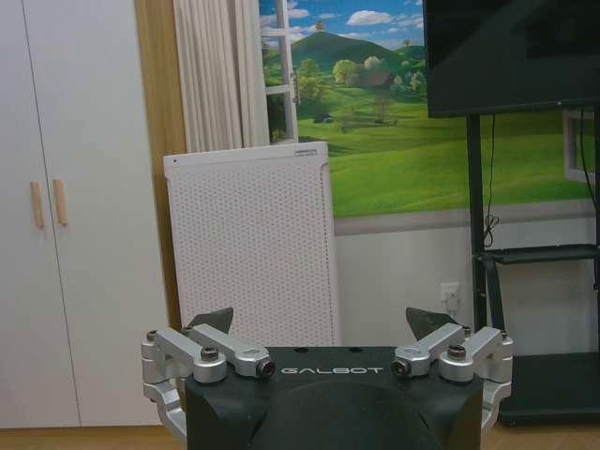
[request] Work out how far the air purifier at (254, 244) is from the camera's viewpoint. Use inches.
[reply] 48.7 inches.
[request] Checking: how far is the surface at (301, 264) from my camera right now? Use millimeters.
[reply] 1231 millimeters.
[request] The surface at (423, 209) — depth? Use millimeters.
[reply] 1683 millimeters.
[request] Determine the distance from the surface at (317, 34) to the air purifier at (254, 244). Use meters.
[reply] 1.042 meters.
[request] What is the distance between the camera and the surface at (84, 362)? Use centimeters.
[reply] 137.5 centimeters.
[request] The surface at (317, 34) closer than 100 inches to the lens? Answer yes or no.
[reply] Yes.
